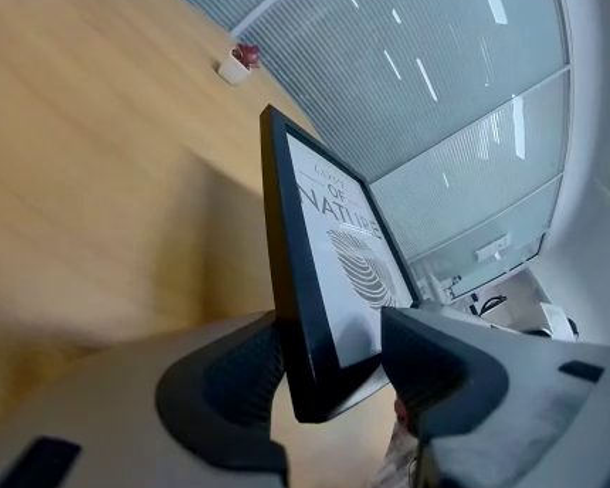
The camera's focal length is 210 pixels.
Input: Distance, the surface at (159, 152) to the surface at (253, 80)? Answer in a sentence.
Output: That's roughly 0.42m.
Input: Roughly how far is the surface at (278, 152) from the surface at (423, 185) in the actual scene? Tell me briefly.
Output: Roughly 1.45m in a straight line.
Input: Measure the surface at (497, 179) to the surface at (521, 132), straight line. Answer in a sentence.
Output: That's roughly 0.41m.
